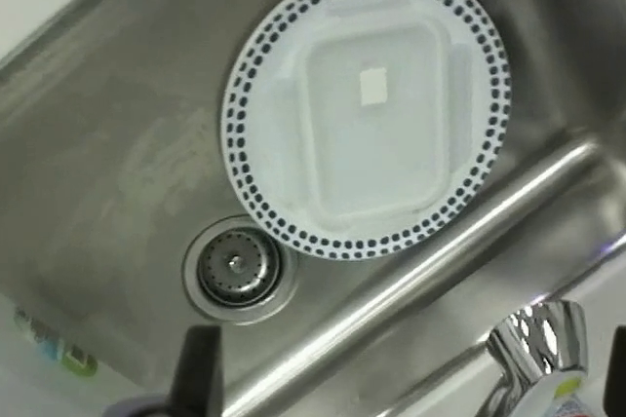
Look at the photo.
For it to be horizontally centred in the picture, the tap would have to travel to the left.
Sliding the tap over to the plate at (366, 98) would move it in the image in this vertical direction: up.
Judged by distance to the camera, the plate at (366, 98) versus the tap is farther.
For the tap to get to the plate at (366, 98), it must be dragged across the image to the left.
